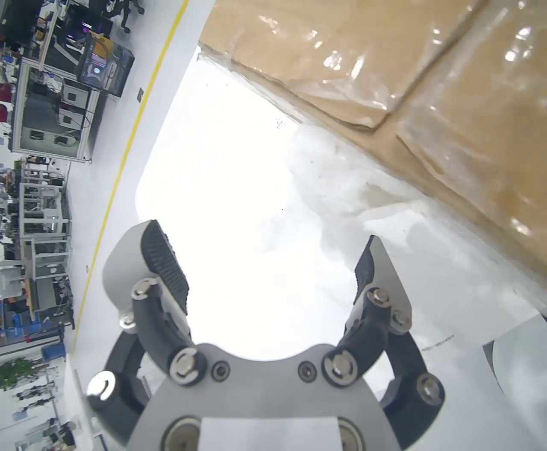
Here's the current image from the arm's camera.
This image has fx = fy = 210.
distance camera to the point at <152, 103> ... 173.4 cm
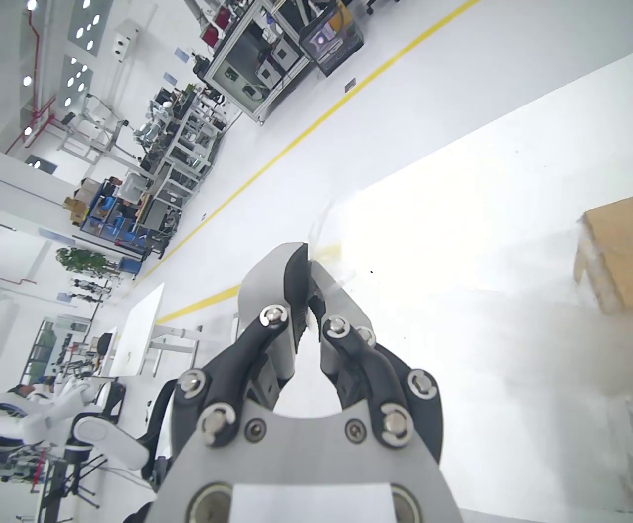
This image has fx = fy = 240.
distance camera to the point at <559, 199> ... 31.4 cm
